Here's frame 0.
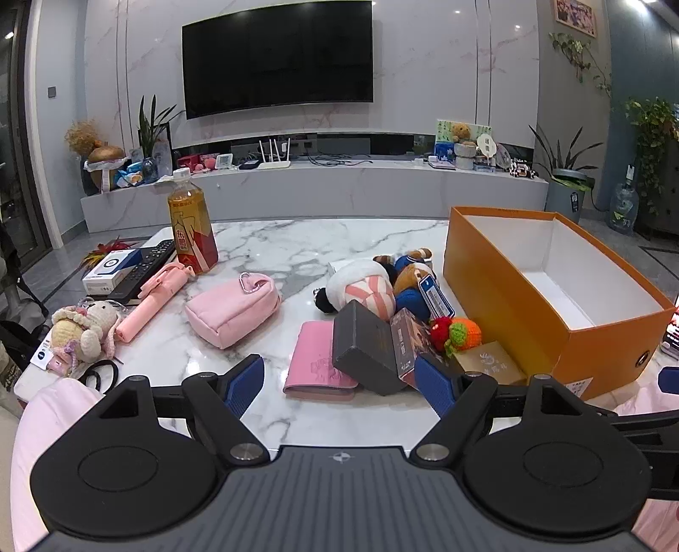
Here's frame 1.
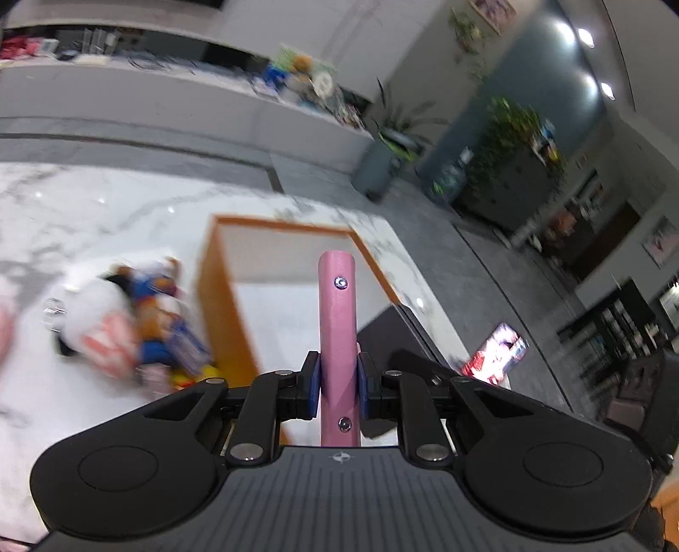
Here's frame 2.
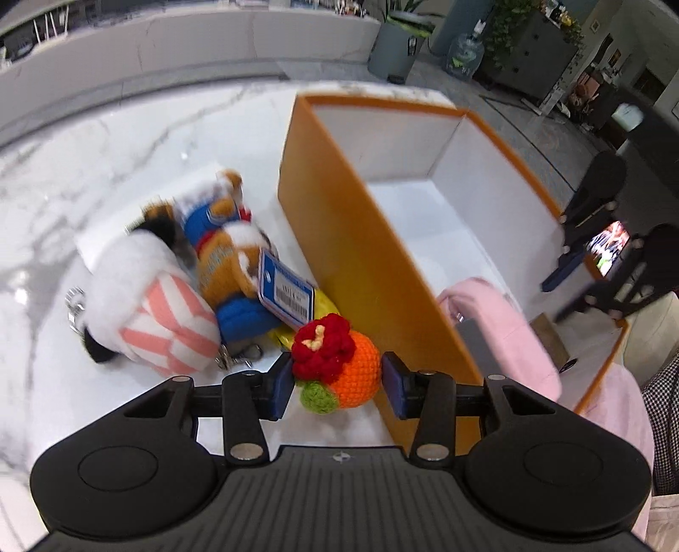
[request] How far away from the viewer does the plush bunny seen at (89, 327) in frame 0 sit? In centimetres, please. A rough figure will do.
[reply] 30 cm
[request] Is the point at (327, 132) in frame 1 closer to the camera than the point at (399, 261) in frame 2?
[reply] nope
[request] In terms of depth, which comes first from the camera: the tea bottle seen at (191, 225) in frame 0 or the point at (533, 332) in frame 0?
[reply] the point at (533, 332) in frame 0
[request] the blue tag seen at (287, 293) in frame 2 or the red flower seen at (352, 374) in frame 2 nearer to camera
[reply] the red flower
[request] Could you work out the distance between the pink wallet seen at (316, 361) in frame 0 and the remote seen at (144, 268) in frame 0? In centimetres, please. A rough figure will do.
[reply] 34 cm
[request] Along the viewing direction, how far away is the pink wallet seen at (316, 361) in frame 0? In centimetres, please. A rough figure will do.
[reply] 31 cm
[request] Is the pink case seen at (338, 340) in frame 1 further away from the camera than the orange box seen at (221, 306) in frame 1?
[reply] nope
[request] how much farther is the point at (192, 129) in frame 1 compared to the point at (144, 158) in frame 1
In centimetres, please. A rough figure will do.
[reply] 27 cm
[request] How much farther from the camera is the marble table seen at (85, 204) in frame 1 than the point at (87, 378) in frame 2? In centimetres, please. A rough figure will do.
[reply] 19 cm
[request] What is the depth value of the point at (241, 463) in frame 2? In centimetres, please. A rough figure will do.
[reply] 6 cm
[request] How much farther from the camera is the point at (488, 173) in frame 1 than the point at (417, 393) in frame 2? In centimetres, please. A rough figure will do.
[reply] 230 cm
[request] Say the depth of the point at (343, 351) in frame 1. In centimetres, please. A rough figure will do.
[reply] 13 cm
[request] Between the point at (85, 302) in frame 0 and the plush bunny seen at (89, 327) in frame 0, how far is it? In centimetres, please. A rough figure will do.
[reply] 15 cm
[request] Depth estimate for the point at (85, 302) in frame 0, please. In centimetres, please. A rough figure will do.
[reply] 40 cm
